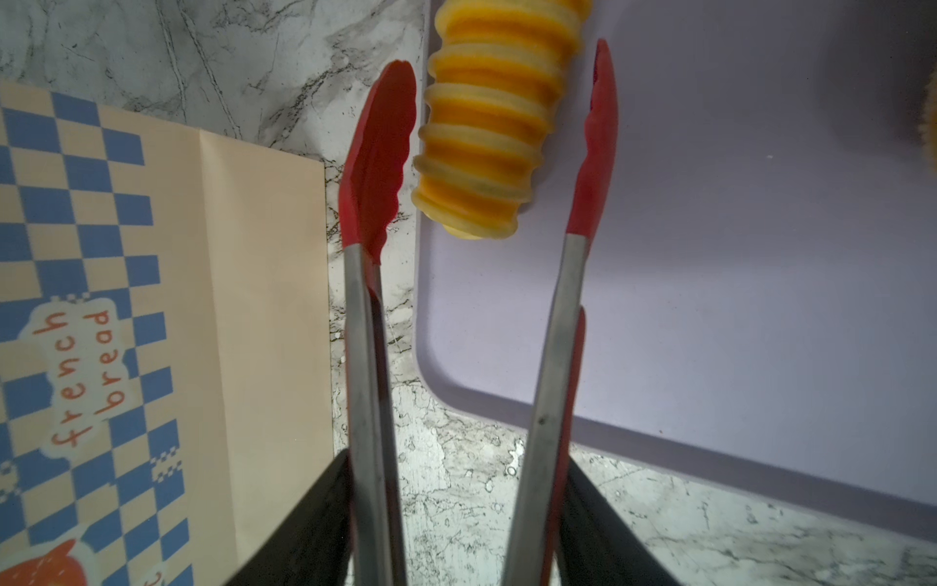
**Question:** What do the fingertips have to move, sideways, up/down and forward/back, to reach the glossy yellow roll seen at x=496, y=68 in m?
**Answer:** right by 0.015 m, up by 0.102 m, forward by 0.101 m

